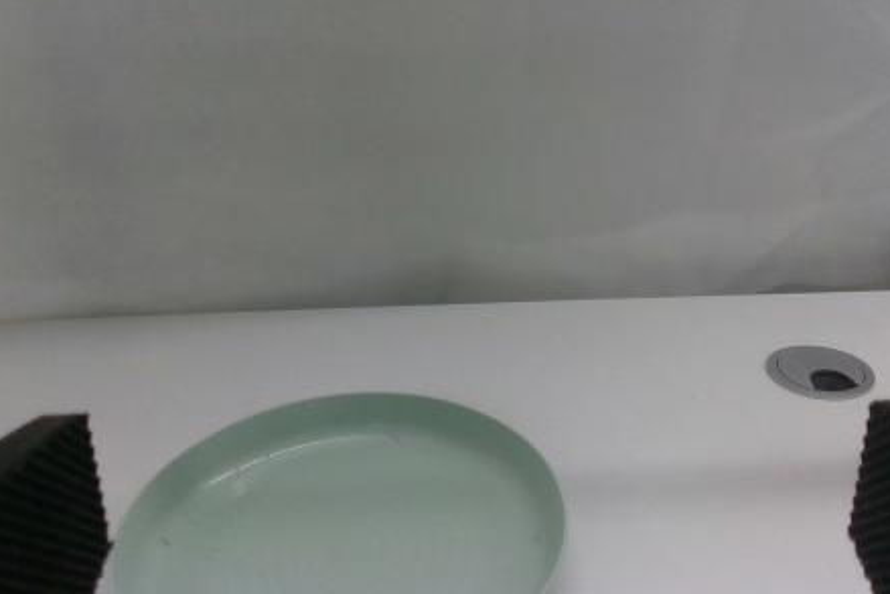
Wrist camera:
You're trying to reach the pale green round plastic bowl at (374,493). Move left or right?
left
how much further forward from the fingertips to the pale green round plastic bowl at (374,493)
~26 centimeters
